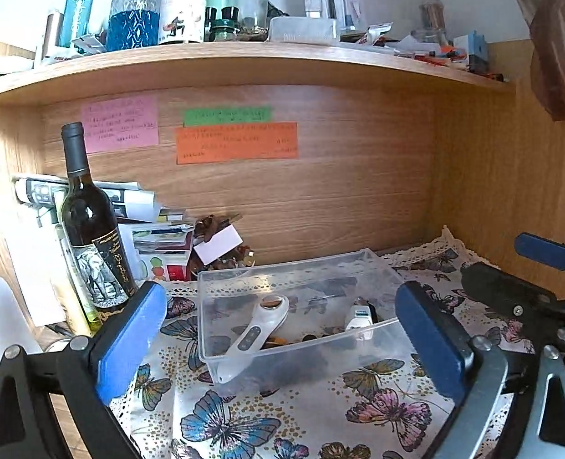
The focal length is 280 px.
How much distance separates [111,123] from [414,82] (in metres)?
0.48

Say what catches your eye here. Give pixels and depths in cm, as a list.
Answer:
- butterfly cloth [282,425]: 22.8 cm

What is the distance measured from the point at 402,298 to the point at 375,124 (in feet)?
1.51

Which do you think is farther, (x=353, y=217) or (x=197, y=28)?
(x=353, y=217)

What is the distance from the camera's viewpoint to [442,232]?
523 mm

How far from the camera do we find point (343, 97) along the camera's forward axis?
1.484 ft

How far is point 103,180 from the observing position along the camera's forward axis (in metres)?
0.41

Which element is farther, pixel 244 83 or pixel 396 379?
pixel 244 83

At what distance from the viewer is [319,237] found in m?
0.55

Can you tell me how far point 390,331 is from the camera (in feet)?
0.91

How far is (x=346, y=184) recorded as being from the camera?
0.52 meters

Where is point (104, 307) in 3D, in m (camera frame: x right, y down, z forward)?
(-0.217, 0.101, 0.286)

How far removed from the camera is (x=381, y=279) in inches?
15.51

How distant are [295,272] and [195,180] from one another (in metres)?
0.23

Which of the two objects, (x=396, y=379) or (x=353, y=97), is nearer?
(x=396, y=379)

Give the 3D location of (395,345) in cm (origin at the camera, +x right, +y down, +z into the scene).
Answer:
(13.3, 14.1, 29.5)

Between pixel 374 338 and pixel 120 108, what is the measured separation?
0.49 meters

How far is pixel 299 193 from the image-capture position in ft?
1.66
